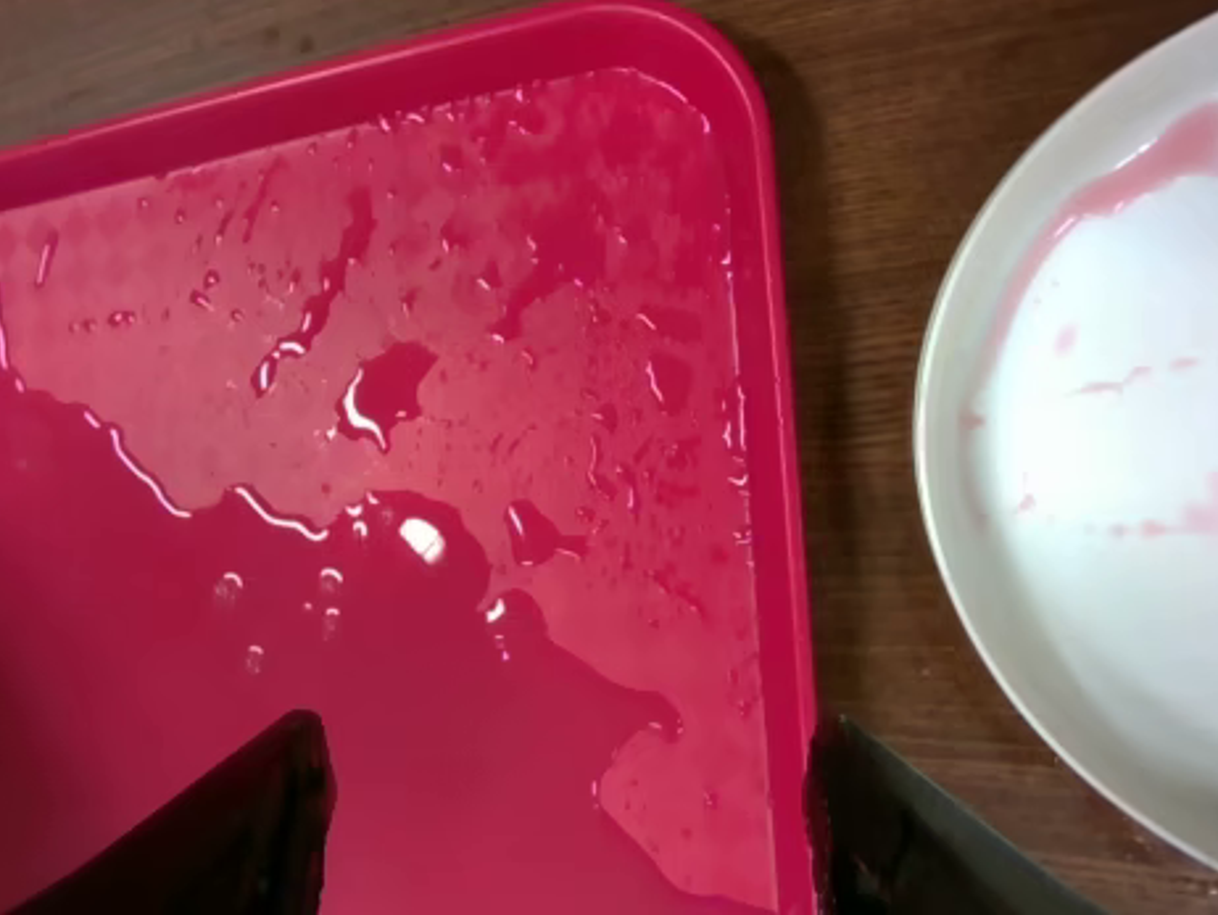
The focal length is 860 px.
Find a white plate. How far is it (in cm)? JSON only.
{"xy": [1208, 468], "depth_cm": 19.1}
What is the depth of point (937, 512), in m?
0.197
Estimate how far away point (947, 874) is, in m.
0.061
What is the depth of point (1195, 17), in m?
0.197
